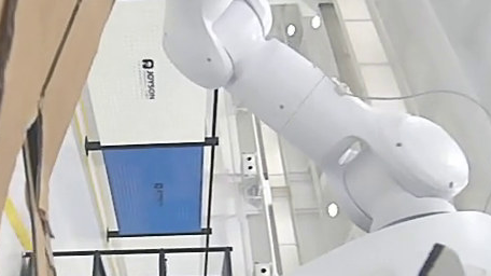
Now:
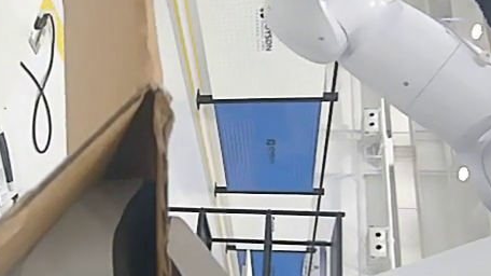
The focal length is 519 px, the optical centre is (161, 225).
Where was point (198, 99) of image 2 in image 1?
[87, 146]
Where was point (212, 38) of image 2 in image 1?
[98, 86]
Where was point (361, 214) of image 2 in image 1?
[246, 251]
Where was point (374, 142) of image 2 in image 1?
[253, 184]
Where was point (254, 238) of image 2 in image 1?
out of view
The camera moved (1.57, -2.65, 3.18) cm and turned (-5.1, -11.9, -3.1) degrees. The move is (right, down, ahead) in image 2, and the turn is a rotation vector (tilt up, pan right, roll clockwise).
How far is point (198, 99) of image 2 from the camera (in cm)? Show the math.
In image 1: (87, 146)
Lens distortion: small
Without the rotation = (87, 146) rotated by (5.1, 11.9, 3.1) degrees = (201, 98)
Shift in x = 201 - 198 = 3 px, too small to triangulate
Depth: about 426.9 cm
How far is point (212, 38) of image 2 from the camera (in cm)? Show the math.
In image 1: (98, 86)
Lens distortion: small
Without the rotation = (98, 86) rotated by (5.1, 11.9, 3.1) degrees = (215, 35)
Shift in x = 215 - 212 = 3 px, too small to triangulate
Depth: about 394.3 cm
